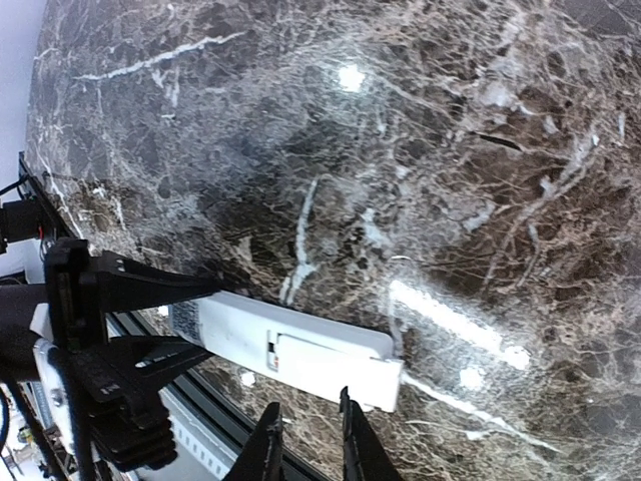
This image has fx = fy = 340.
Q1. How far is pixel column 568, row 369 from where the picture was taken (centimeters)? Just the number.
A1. 11.3

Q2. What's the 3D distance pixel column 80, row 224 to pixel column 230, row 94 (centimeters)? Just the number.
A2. 27.4

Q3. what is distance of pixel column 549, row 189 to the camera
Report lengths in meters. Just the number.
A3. 0.109

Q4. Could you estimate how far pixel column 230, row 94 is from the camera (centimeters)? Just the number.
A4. 18.0

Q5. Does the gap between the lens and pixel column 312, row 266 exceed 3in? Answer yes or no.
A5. Yes

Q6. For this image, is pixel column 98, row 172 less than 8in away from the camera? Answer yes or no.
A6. No

